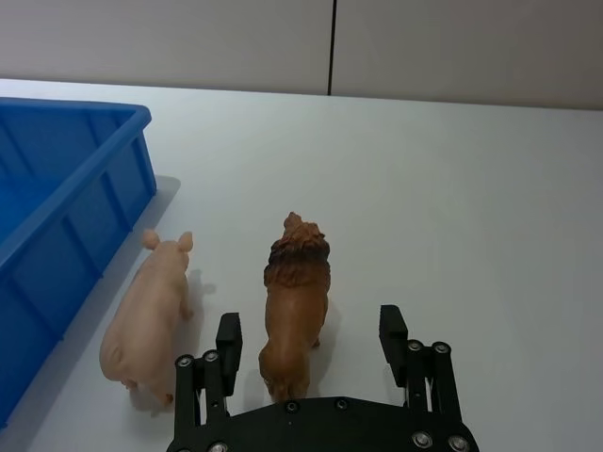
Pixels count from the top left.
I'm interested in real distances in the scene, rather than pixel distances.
Straight-line distance, point (470, 80) to point (416, 438): 47 centimeters.
Between point (348, 196) and point (154, 416), the greater distance from the camera belongs to point (348, 196).
Measured from the camera, point (306, 408) is 11 centimeters away.
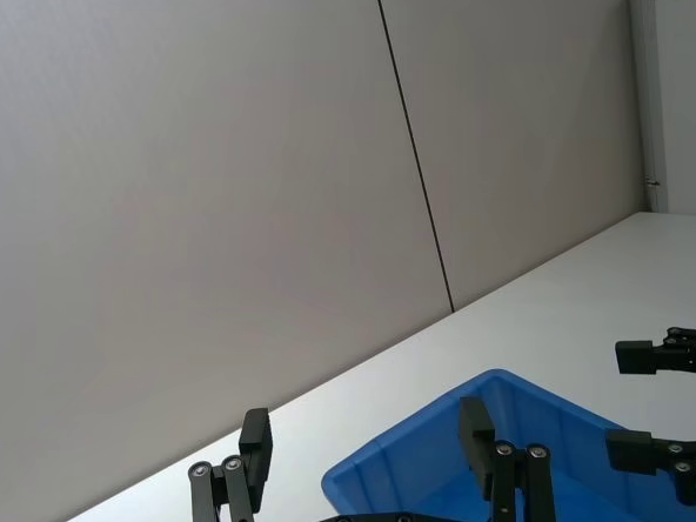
Straight-line distance, point (180, 173) to point (529, 252): 51 centimeters.
Between point (180, 173) and point (529, 252), the greater distance from the camera belongs to point (529, 252).
Measured from the camera, point (610, 515) is 31 centimeters away.
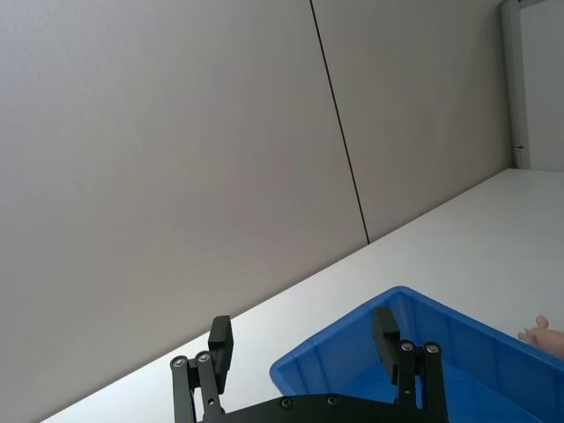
Straight-line distance, point (48, 143) to point (284, 146): 31 centimeters.
Between point (38, 97) and point (284, 146), the greater distance from the camera belongs to point (284, 146).
Measured from the camera, point (64, 51) is 40 centimeters away.
